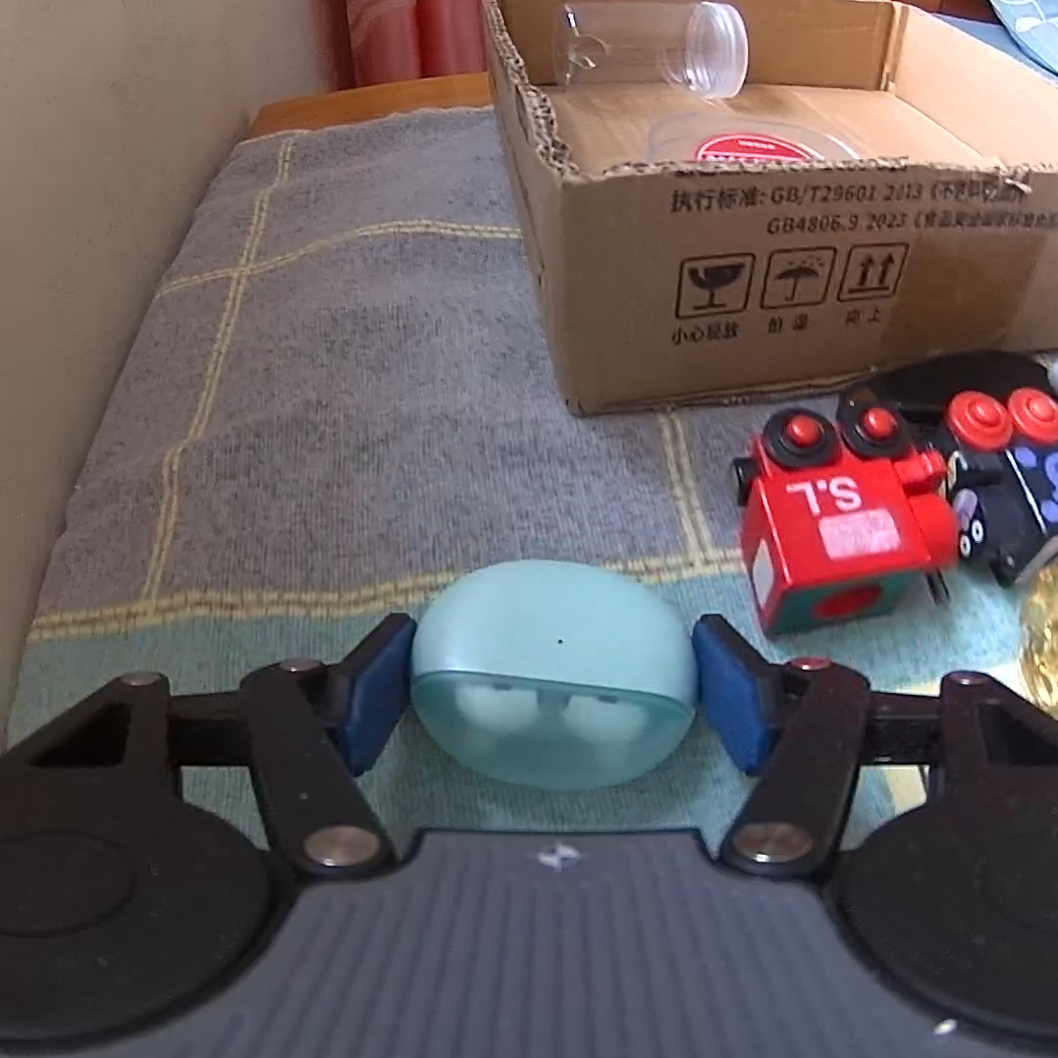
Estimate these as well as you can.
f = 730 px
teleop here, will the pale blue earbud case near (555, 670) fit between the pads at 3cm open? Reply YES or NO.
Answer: NO
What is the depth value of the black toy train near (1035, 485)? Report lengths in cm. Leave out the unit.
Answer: 15.8
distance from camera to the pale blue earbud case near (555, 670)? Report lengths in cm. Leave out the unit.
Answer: 12.6
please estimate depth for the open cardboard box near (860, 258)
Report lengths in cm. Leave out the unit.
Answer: 18.2
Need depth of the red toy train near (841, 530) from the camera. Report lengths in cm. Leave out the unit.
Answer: 15.2
